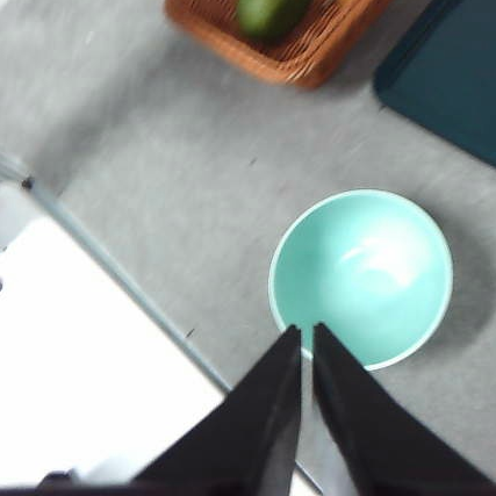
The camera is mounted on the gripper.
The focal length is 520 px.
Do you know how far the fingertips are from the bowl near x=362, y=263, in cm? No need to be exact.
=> 28 cm
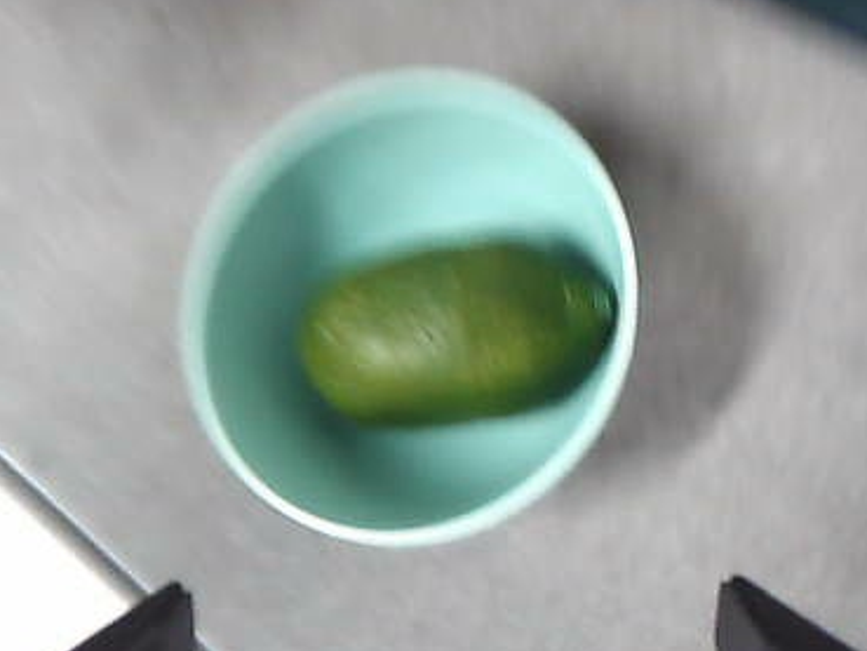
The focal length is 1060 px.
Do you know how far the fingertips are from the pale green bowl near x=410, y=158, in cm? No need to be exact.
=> 20 cm
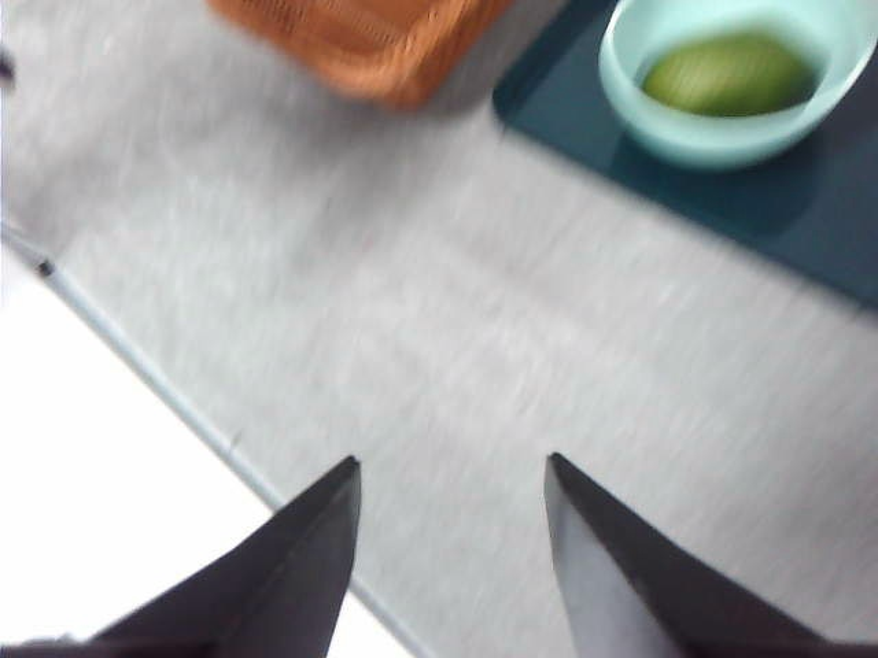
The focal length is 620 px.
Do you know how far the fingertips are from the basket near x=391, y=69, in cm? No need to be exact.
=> 29 cm
